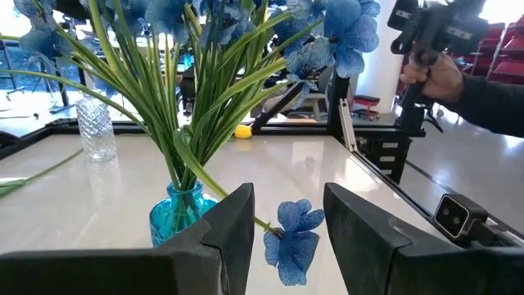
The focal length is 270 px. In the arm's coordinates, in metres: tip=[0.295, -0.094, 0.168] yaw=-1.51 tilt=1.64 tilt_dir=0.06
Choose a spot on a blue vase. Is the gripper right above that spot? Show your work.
Blue vase: at (178, 210)
Where the gripper would land: below the picture
Offset right in the picture ≈ -0.080 m
Offset up in the picture ≈ 0.106 m
Picture right, in the arm's axes = (cos(yaw), sin(yaw)) = (cos(-1.51), sin(-1.51)) = (0.061, -0.998)
Picture up, in the arm's axes = (-sin(yaw), cos(yaw)) = (0.998, 0.061)
Move = offset right × picture right + offset up × picture up = -0.080 × (0.061, -0.998) + 0.106 × (0.998, 0.061) = (0.101, 0.086) m
Goal = tip + move = (0.295, -0.094) + (0.101, 0.086) = (0.396, -0.008) m
Distance to move = √(0.101² + 0.086²) = 0.133 m
Lined up (within 0.02 m)? 0.133 ≥ 0.02, so no
